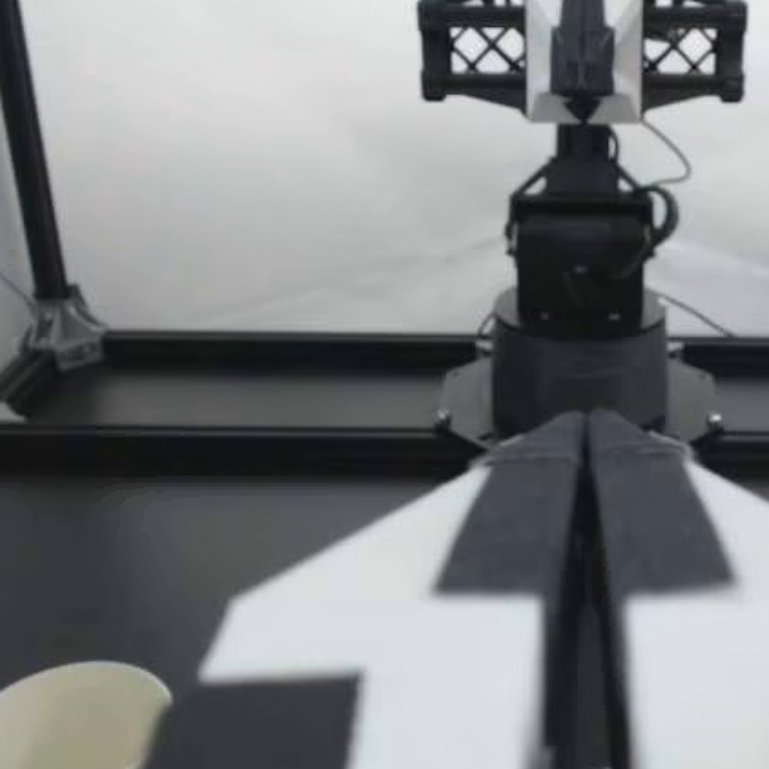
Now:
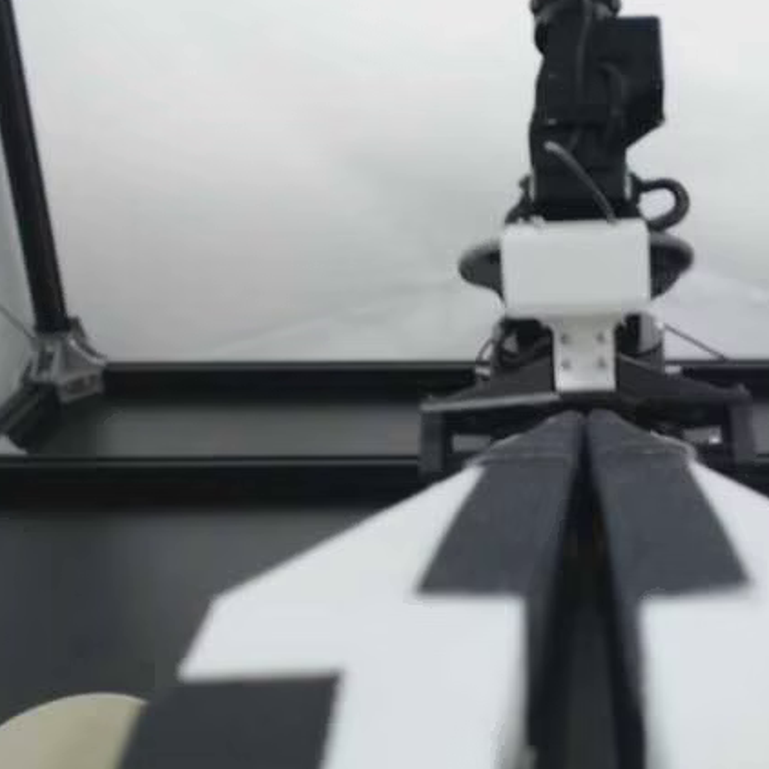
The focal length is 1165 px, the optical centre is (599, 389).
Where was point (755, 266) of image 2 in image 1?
[759, 244]
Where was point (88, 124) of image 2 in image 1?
[90, 91]
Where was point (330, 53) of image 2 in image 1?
[335, 22]
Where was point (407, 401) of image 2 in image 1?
[409, 374]
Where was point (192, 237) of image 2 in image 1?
[194, 206]
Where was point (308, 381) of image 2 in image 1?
[309, 353]
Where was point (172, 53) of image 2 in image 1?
[175, 20]
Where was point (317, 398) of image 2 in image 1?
[318, 369]
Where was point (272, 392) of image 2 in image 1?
[273, 363]
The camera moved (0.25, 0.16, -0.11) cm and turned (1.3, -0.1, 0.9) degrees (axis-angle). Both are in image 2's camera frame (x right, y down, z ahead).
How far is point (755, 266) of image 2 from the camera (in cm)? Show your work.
In image 1: (759, 244)
Lens distortion: small
Corrected for the turn = (759, 244) rotated by (-1.3, 0.1, -0.9) degrees = (759, 268)
Shift in x = 759 − 755 = 4 px, too small to triangulate
Estimated depth ≈ 94.4 cm
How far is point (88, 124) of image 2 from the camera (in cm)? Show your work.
In image 1: (90, 91)
Lens distortion: small
Corrected for the turn = (90, 91) rotated by (-1.3, 0.1, -0.9) degrees = (91, 127)
Shift in x = 91 − 88 = 3 px, too small to triangulate
Estimated depth ≈ 88.6 cm
